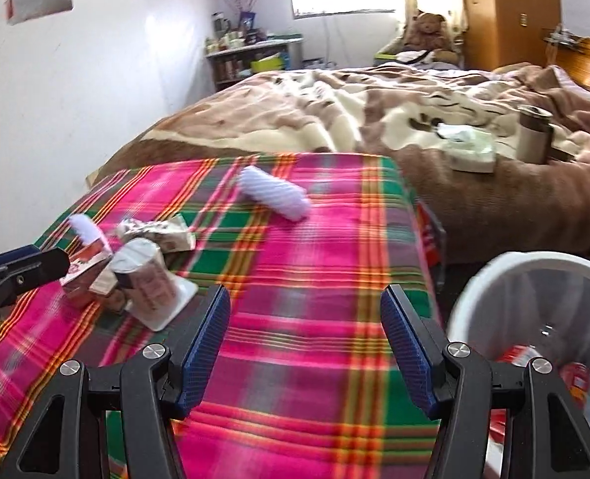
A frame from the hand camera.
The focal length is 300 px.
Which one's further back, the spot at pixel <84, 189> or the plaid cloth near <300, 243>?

It would be the spot at pixel <84, 189>.

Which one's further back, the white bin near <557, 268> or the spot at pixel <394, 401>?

It would be the white bin near <557, 268>.

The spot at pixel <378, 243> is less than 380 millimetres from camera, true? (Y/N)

Y

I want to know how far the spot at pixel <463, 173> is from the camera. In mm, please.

Close to 511 millimetres.

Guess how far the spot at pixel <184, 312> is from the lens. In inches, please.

Estimated at 10.0 inches.

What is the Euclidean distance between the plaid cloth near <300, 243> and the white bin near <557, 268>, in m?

The distance is about 0.275 metres.

